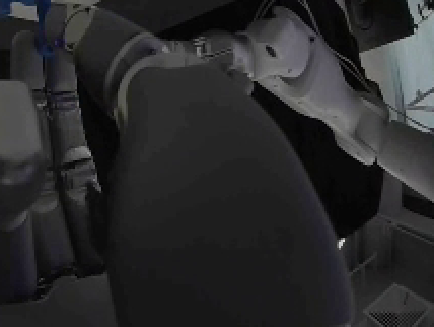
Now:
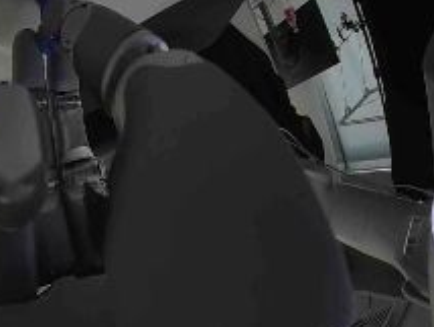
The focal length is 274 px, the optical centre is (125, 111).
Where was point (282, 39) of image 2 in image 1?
[360, 0]
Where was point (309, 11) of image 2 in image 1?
out of view
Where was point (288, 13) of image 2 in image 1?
out of view
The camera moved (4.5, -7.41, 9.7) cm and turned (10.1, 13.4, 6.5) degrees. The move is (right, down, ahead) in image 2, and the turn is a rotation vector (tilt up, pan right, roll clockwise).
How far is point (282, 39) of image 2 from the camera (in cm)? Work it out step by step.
Match in image 1: (360, 0)
Lens distortion: too large to triangulate
Estimated depth ≈ 160.4 cm
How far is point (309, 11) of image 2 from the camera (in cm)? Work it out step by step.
Match in image 1: out of view, so can't triangulate
Estimated depth ≈ 140.3 cm
